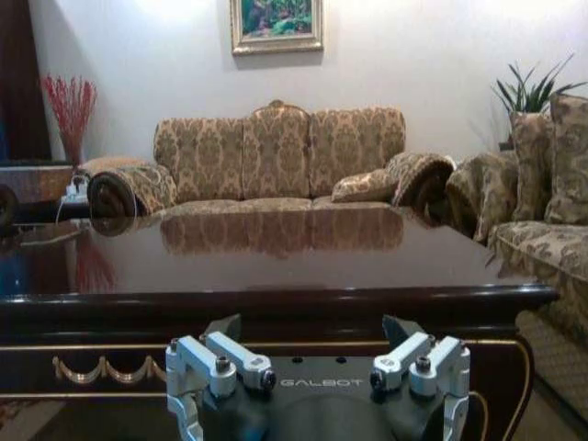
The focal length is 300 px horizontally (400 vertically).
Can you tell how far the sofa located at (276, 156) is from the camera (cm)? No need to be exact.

Estimated at 241 centimetres.

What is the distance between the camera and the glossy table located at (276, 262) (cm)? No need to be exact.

It's about 81 centimetres away.

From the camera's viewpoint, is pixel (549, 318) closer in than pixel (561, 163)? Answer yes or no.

yes

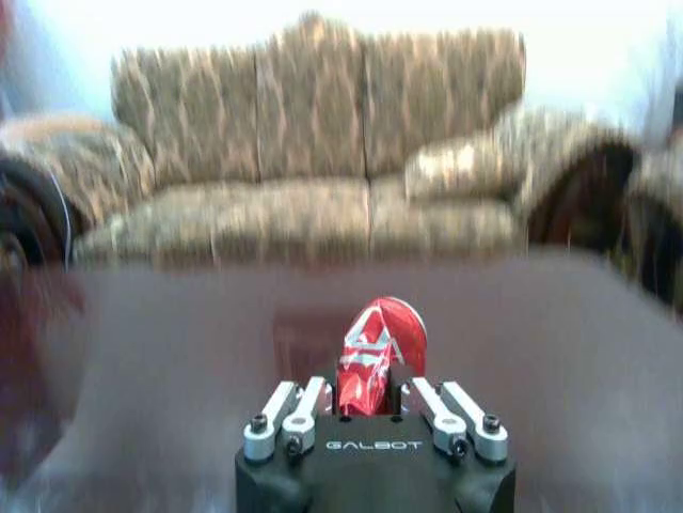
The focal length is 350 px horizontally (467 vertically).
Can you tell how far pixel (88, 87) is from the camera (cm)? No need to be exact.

Estimated at 204 centimetres.

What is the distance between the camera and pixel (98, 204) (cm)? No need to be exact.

It's about 139 centimetres away.

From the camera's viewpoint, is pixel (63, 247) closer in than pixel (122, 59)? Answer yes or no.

yes

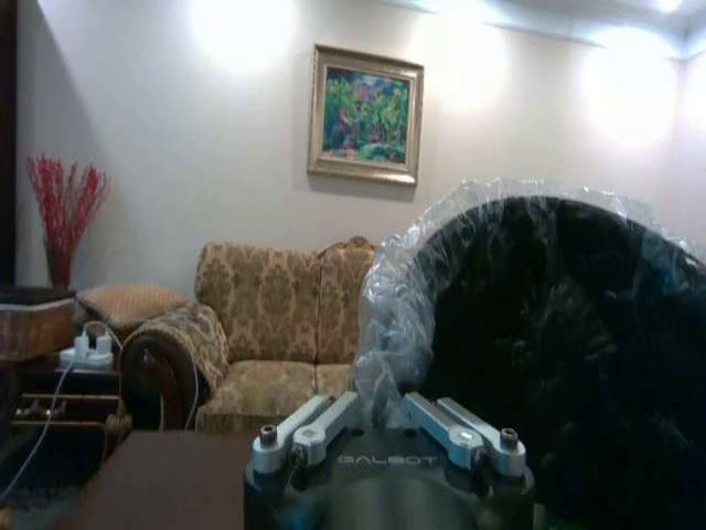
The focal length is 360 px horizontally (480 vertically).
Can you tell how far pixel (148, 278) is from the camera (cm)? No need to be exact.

Estimated at 237 centimetres.

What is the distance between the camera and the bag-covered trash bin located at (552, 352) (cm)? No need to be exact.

It's about 26 centimetres away.

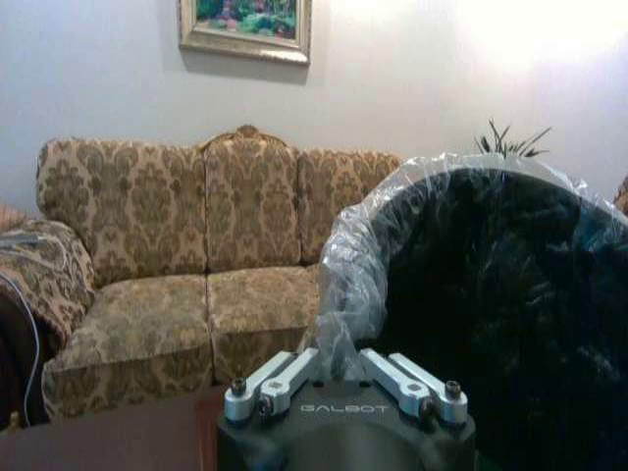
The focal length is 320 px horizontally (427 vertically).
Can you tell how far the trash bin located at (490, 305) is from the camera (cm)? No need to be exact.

Estimated at 27 centimetres.

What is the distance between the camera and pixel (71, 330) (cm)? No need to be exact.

It's about 115 centimetres away.

